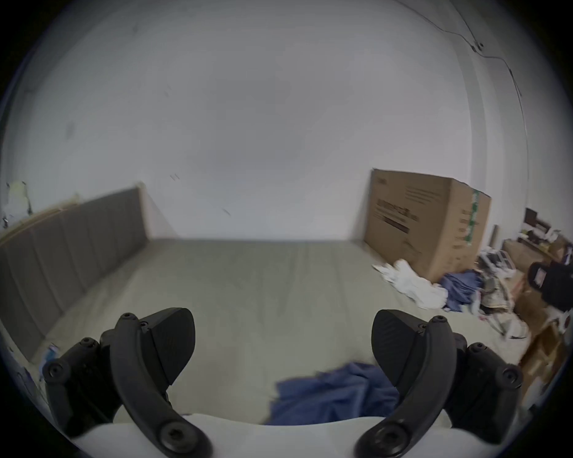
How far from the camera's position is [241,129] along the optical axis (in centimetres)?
87.0

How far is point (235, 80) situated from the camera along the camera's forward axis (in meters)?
0.754

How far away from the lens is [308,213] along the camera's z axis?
3.545 feet

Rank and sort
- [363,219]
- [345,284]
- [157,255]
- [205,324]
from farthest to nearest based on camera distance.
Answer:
[363,219], [157,255], [345,284], [205,324]

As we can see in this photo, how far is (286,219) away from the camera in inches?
42.37

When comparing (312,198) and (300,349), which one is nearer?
(300,349)

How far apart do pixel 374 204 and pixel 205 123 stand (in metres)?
1.155

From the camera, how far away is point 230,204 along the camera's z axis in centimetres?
100.9

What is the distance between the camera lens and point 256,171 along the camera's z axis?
0.962 metres

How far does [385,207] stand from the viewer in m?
0.921

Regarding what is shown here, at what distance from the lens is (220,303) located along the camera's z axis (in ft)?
1.719

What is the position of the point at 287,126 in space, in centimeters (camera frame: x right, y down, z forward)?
(0.5, -58.6, 89.3)

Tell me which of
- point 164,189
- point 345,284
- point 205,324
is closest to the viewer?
point 205,324

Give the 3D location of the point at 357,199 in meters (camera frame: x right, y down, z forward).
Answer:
(0.468, -0.194, 1.085)

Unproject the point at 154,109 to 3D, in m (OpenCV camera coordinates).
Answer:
(-0.840, -0.767, 0.730)

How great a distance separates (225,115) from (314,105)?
0.527 m

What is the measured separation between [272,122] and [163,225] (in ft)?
3.151

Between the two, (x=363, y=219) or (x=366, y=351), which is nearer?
(x=366, y=351)

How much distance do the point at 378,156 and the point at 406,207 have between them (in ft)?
1.487

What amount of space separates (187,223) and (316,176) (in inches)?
33.92

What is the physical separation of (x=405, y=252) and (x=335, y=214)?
0.504 meters

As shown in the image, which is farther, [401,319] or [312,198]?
[312,198]

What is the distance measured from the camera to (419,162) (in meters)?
1.036
